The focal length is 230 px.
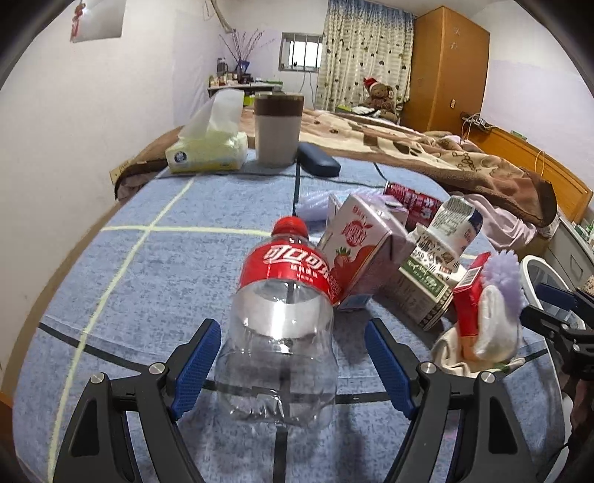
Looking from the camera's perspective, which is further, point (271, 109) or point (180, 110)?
point (180, 110)

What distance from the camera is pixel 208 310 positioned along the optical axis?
161mm

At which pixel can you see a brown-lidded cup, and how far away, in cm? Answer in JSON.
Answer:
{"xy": [278, 130], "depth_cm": 33.5}

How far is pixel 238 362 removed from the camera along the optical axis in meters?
0.09

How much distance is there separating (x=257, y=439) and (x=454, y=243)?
0.757 feet

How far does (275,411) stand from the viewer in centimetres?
7.9

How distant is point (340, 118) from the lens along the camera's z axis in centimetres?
113.1

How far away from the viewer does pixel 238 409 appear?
0.08 metres

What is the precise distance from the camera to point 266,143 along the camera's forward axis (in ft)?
1.16

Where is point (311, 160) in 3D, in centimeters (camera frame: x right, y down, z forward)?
(2.9, -17.0, 36.3)

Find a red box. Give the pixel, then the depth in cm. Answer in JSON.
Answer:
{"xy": [470, 294], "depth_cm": 12.1}

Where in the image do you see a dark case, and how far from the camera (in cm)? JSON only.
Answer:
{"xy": [319, 164], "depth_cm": 35.3}

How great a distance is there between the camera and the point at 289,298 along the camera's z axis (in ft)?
0.35

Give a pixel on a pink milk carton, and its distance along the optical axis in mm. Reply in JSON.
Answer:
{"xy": [362, 245], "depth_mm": 141}

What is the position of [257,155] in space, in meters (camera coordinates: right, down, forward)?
(-0.066, -0.191, 0.378)

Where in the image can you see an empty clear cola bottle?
[282,320]

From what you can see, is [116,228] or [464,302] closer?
[464,302]

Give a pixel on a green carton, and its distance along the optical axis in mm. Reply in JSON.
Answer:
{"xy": [423, 286], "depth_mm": 155}

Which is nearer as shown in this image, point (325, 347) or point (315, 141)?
point (325, 347)

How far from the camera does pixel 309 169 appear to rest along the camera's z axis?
1.195 ft

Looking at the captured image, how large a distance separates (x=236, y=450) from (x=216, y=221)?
8.66 inches

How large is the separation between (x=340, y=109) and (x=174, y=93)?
5.477ft

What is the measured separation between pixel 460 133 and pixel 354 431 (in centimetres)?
237.5
